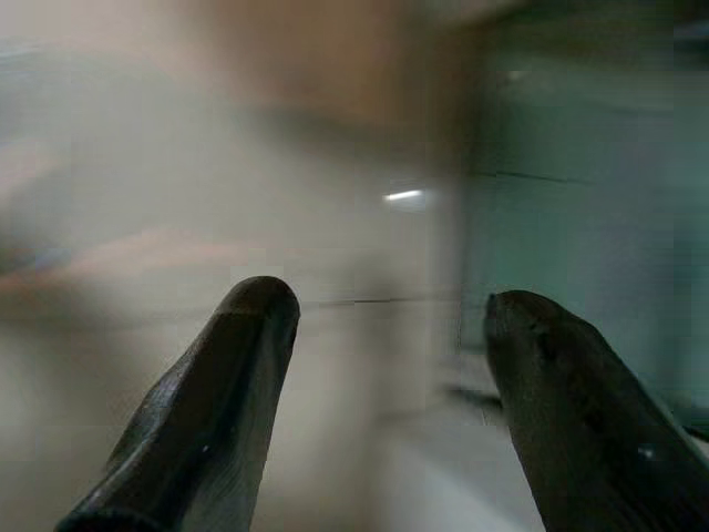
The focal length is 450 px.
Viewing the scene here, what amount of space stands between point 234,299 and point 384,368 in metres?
0.845

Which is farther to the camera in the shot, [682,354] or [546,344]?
[682,354]

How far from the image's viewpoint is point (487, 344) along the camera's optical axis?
0.321 ft

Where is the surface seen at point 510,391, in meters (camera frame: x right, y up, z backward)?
(0.030, -0.025, -0.086)

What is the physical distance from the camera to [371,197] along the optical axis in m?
0.849

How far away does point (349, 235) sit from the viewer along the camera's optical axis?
0.846m

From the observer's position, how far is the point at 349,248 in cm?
84.7

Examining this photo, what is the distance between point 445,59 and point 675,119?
1.476 ft

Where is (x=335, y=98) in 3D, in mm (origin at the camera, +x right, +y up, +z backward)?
(-34, 295, -808)

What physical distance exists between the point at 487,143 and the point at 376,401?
55.7cm

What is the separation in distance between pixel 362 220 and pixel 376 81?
0.253 metres

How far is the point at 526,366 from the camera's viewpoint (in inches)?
3.11

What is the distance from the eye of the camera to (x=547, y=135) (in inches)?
33.75

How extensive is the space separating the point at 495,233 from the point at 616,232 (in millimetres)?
229

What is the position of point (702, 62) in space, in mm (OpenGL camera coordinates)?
(648, 369, -829)

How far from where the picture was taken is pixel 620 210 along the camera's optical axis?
856 mm

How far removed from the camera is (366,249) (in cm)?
85.6

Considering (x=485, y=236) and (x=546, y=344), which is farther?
(x=485, y=236)

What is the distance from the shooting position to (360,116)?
822mm

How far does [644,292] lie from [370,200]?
1.833 ft
